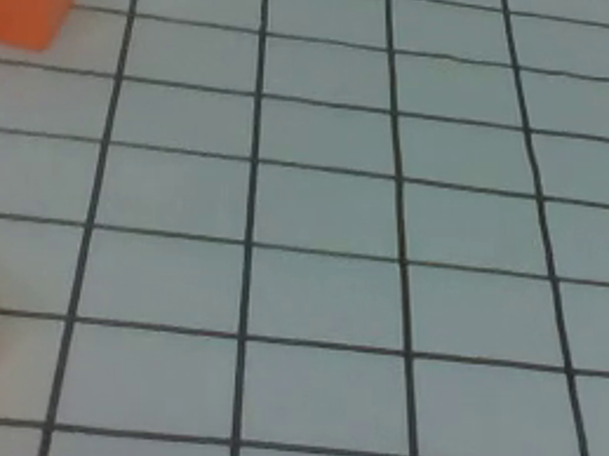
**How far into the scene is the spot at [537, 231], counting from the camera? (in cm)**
47.1 cm from the camera.

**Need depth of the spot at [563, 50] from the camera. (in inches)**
22.1 in or so.

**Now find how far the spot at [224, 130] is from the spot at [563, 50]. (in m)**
Just about 0.155 m.

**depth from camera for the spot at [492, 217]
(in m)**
I'd estimate 0.473 m.

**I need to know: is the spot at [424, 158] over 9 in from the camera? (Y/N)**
Y

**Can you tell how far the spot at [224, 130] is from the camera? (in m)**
Maybe 0.487 m.

